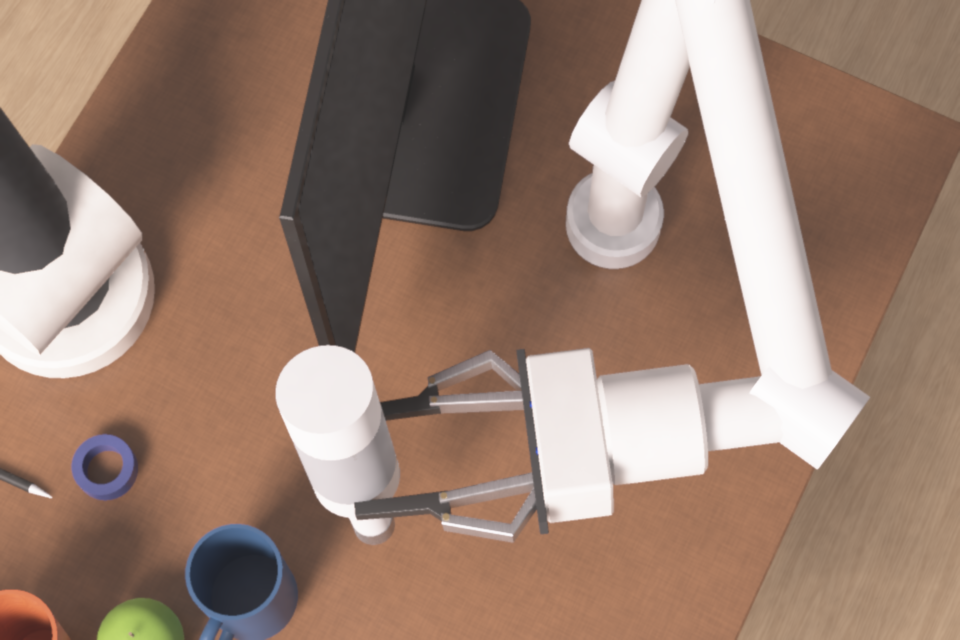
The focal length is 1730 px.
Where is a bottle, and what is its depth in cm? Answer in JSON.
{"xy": [340, 434], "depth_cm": 105.1}
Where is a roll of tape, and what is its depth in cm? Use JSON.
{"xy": [99, 447], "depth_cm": 136.1}
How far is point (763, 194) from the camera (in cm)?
109.7
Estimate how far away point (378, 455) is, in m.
1.11
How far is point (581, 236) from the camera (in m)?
1.39
